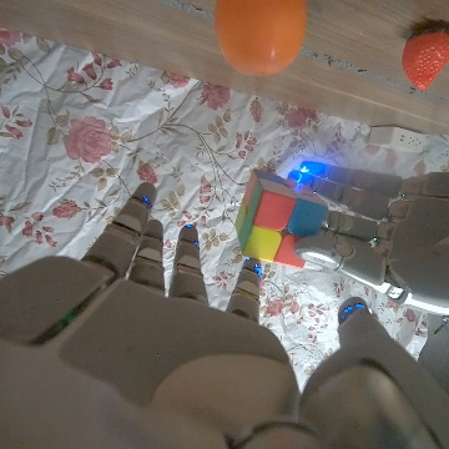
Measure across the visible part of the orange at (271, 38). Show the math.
Actual size ≈ 6.9 cm
Opposite edges: (217, 38), (303, 38)
Size in the image = 303 − 217 = 86 px
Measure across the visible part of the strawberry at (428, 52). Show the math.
Actual size ≈ 3.9 cm
Opposite edges: (408, 41), (445, 62)
Size in the image = √((445 − 408)² + (62 − 41)²) = 43 px
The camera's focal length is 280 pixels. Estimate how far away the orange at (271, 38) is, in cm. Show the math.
Depth = focal length × actual size ÷ size in the image = 280 × 6.9 ÷ 86 = 22.5 cm
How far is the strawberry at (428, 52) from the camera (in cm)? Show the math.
Depth = focal length × actual size ÷ size in the image = 280 × 3.9 ÷ 43 = 25.4 cm
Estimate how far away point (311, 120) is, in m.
0.685
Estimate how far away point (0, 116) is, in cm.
46.8
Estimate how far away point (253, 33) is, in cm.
20.9
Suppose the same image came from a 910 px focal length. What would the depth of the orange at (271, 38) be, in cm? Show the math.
Depth = focal length × actual size ÷ size in the image = 910 × 6.9 ÷ 86 = 73.0 cm
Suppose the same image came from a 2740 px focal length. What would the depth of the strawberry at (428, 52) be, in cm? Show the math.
Depth = focal length × actual size ÷ size in the image = 2740 × 3.9 ÷ 43 = 248.5 cm
